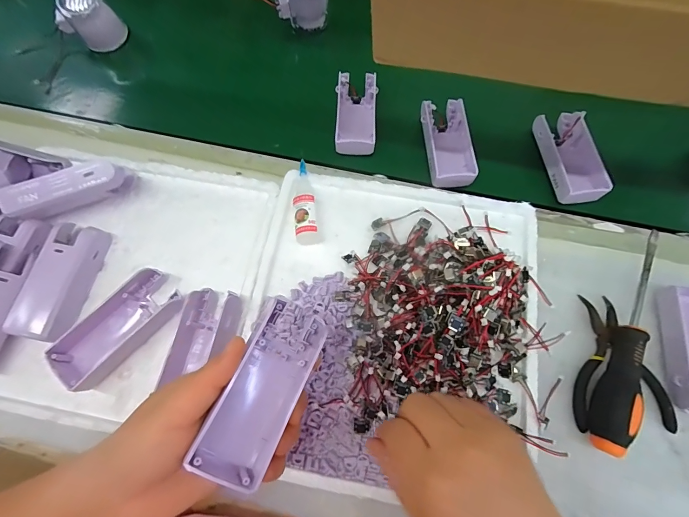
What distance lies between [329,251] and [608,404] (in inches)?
10.57

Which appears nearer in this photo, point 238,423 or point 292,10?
point 238,423

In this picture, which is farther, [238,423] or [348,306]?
[348,306]

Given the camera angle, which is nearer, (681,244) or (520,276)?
(520,276)

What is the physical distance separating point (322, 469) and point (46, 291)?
0.290 m

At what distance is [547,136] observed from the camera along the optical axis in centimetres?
37.8

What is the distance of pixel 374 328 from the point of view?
29.8 cm

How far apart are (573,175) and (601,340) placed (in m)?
0.183

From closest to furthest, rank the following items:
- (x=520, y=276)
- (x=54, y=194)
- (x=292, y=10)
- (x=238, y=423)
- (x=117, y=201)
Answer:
(x=238, y=423) → (x=520, y=276) → (x=54, y=194) → (x=117, y=201) → (x=292, y=10)

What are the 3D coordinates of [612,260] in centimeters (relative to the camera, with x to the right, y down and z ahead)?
(26.9, 0.2, 34.5)

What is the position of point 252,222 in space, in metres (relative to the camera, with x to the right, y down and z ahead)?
(-0.092, -0.036, 0.347)

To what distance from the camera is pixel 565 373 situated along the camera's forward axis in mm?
307

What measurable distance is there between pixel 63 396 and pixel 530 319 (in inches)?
16.25

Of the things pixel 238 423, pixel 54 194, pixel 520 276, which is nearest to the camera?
pixel 238 423

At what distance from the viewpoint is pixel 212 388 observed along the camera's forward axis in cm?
19.8

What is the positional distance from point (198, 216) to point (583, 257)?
0.394 metres

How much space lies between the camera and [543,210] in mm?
369

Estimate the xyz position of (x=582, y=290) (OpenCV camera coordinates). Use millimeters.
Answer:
(230, 31, 333)

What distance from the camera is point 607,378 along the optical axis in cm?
29.2

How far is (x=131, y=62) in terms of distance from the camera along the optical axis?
500mm

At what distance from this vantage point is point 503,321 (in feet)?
0.849

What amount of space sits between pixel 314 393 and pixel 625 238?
345mm

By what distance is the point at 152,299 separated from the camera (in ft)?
1.067
